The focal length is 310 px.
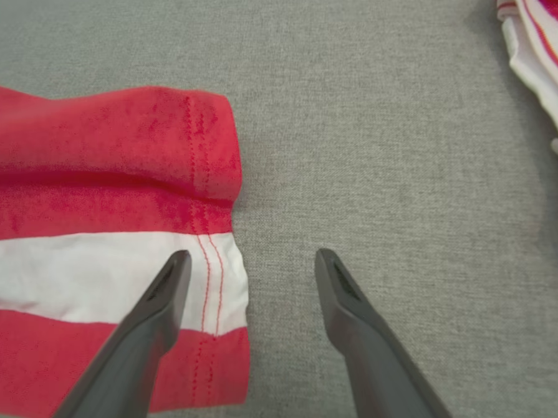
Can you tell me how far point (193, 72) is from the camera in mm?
178

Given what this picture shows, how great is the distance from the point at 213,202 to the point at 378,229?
0.07 metres

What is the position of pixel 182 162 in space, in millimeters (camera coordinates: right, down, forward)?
(-36, -17, 112)

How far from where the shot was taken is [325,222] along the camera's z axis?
13.0 centimetres

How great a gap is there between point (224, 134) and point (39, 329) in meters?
0.11

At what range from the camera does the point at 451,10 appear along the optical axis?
0.619 ft

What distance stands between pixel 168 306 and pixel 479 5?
0.755ft

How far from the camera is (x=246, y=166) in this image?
14.5 cm

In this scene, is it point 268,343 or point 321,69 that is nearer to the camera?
point 268,343

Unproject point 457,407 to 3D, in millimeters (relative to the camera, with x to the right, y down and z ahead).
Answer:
(58, 64, 99)

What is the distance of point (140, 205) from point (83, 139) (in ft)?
0.11

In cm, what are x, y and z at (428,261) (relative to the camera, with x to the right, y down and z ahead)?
(5.7, 2.0, 12.1)

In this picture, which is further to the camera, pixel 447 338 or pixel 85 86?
pixel 85 86

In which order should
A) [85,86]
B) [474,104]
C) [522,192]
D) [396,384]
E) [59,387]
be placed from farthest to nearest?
1. [85,86]
2. [474,104]
3. [522,192]
4. [59,387]
5. [396,384]

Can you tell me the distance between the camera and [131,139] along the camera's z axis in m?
0.11

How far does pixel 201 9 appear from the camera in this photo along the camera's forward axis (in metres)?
0.21

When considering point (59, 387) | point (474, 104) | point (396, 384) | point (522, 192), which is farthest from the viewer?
point (474, 104)

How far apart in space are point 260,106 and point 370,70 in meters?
0.06

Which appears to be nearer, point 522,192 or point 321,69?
point 522,192

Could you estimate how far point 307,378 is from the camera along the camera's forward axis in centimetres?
10.6

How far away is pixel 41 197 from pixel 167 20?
0.15 m

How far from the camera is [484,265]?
120 millimetres

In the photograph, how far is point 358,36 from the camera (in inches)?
7.18
